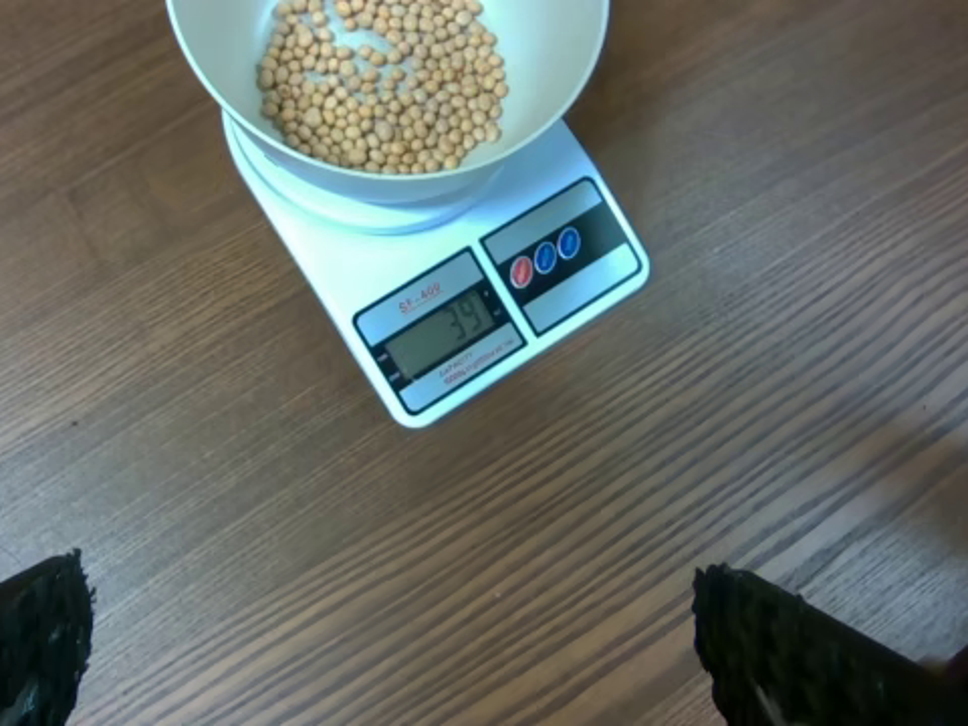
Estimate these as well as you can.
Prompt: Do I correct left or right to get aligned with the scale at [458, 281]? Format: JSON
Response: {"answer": "right"}

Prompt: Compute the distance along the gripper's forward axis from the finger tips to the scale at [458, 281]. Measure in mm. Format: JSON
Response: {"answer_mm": 229}

